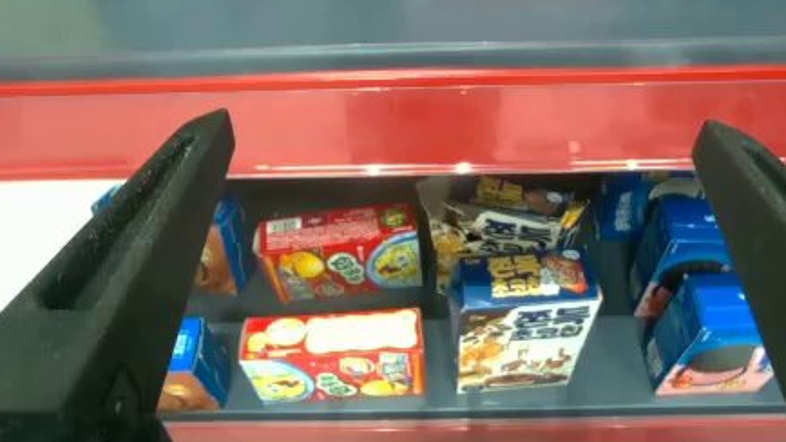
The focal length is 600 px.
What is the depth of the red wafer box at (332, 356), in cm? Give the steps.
Actual size ~ 14.1 cm
Opposite edges: (241, 362), (422, 351)
Apparent size = sqrt((422 - 241)**2 + (362 - 351)**2) = 181 px
Depth = focal length * actual size / apparent size = 600 * 14.1 / 181 = 46.7 cm
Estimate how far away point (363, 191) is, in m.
0.559
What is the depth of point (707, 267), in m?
0.499
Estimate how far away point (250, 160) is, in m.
0.229
